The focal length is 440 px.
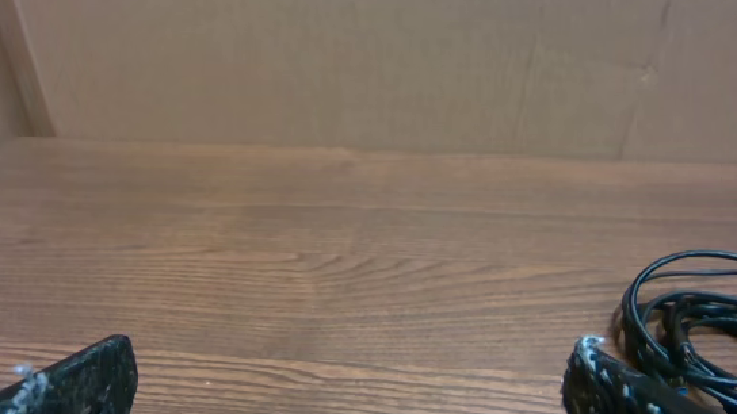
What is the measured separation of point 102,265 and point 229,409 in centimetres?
20.5

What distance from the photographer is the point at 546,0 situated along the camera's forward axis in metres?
0.524

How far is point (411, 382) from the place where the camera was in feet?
0.942

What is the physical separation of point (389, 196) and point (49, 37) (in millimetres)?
508

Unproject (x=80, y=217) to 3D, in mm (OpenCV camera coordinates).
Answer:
(-303, 11, 452)

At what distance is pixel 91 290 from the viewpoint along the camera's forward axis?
356mm

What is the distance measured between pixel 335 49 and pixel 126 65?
288 millimetres

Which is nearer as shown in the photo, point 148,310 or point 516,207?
point 148,310

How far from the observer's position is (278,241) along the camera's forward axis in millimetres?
421

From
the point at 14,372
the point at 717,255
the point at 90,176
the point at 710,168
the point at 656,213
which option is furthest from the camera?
the point at 710,168

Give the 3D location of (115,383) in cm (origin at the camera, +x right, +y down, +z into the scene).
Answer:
(-5.1, 3.6, 8.6)

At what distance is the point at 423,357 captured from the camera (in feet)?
1.001

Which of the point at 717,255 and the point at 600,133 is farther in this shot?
the point at 600,133

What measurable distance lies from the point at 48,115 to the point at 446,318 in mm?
643

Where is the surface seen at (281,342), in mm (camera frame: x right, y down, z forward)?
(-63, 98, 314)

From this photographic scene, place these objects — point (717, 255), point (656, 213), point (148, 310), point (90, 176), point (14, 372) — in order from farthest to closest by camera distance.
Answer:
point (90, 176) > point (656, 213) > point (717, 255) > point (148, 310) > point (14, 372)

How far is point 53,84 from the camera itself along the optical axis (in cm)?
60.6

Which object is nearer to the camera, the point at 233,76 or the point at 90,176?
the point at 90,176

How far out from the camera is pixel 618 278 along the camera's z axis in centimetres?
38.6

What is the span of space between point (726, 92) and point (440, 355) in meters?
0.540

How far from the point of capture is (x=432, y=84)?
1.898 feet

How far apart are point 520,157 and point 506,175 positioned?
0.212 ft

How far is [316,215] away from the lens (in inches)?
18.27
